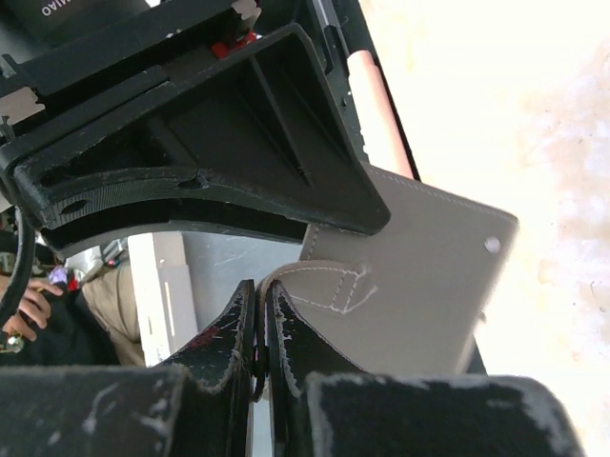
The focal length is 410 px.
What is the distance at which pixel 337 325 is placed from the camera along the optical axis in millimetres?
167

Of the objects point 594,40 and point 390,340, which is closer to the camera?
point 390,340

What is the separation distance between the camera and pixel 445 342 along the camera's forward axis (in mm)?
177

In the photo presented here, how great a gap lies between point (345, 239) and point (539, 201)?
216 millimetres

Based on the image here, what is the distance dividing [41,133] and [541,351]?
1.136 ft

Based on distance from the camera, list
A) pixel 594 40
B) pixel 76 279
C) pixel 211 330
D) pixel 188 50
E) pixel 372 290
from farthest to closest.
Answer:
pixel 76 279 → pixel 594 40 → pixel 372 290 → pixel 188 50 → pixel 211 330

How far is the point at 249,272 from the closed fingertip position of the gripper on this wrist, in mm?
422

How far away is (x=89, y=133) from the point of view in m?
0.101

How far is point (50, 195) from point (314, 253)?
9.3 centimetres

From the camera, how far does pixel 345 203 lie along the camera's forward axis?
15.3 centimetres

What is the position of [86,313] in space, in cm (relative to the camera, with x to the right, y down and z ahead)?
(-55.1, 21.5, 99.3)

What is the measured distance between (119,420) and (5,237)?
3.292ft

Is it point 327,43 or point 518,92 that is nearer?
point 518,92

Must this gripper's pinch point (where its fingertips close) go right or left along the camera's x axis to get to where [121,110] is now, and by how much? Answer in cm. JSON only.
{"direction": "left", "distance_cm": 3.4}

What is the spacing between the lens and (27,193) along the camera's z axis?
0.314ft

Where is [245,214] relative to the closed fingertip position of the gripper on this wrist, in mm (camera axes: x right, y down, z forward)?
(-9, -27, 18)

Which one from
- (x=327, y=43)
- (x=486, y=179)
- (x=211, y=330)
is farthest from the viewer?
(x=327, y=43)

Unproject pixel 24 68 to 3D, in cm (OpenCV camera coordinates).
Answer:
(-6.9, -4.0, 9.6)

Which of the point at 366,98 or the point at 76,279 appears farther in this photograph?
the point at 76,279

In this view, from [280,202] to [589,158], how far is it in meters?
0.251

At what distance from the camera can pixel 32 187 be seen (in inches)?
3.67

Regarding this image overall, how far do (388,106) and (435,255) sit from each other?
0.259m

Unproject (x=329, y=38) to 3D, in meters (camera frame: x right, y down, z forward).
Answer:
(0.025, -0.201, 0.439)

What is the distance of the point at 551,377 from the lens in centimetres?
31.3

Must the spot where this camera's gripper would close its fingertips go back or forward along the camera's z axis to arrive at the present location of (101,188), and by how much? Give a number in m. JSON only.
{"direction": "back", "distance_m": 0.045}

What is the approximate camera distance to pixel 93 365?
90.3 cm

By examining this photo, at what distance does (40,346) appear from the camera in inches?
34.84
